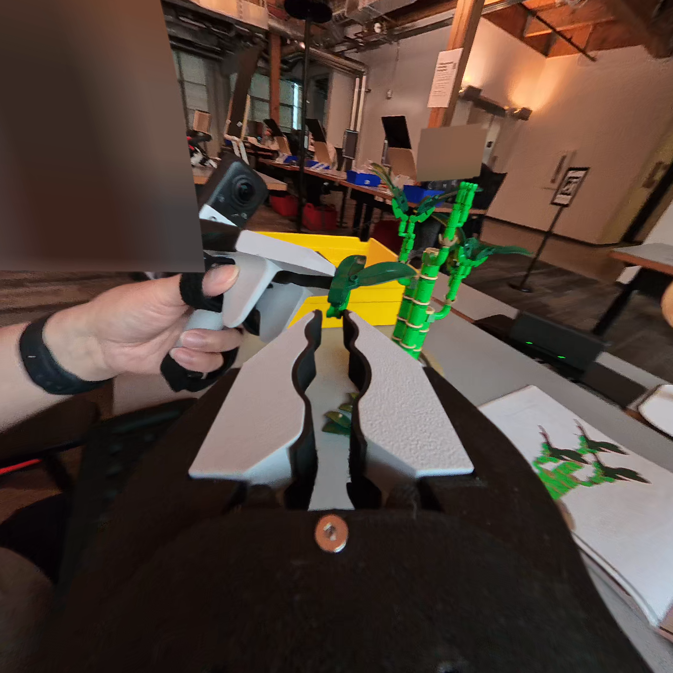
Okay, how far behind the spot at pixel <216, 364> does the yellow bin near <379, 251> sit, in meters?
0.370
Okay, how far behind the leaf sprig near <368, 274> does the spot at pixel <359, 190> sit, in meters?
2.602
Okay, how far behind the spot at pixel <463, 448> does the spot at pixel <62, 335> sit, in meters?
0.129
Okay, how far behind the spot at pixel <384, 439> does the spot at pixel <23, 620> sit, in meters?
0.091
How far into the scene is the bamboo model near <419, 291>, counting from the camera, in meters?
0.274
Quick one: depth of the spot at pixel <618, 6>, in meters?
3.461
